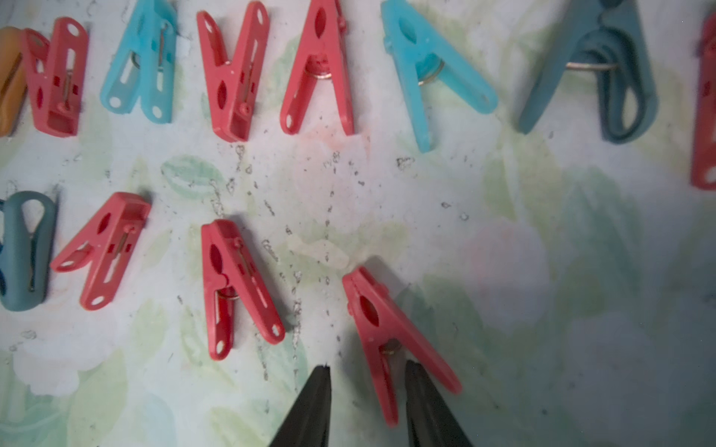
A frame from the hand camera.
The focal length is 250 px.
Input: left or right for the red clothespin at column 103, row 244
Answer in JSON.
Output: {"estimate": "left"}
Input: Tell me whether the jaws would still fall short of the red clothespin at column 103, row 244 once pushed 3.2 inches along their axis. Answer in JSON.
Output: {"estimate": false}
Input: In this camera frame, is the red peg at column 384, row 325 above or below where the gripper is pointing, i.e. should it move up or down? Answer in JSON.
Output: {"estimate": "up"}
